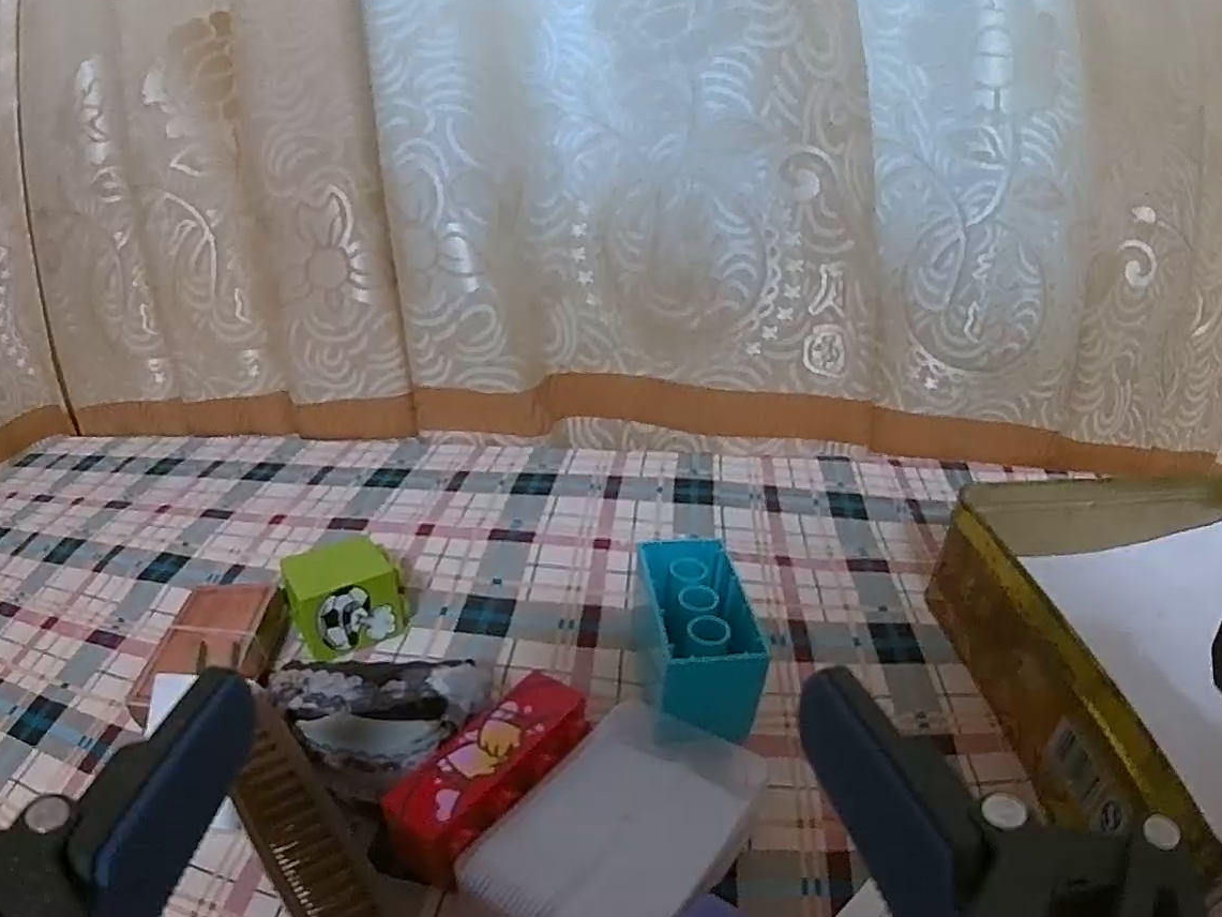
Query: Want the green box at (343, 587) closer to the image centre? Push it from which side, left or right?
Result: Left.
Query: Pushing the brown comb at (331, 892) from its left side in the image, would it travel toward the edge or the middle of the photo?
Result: The middle.
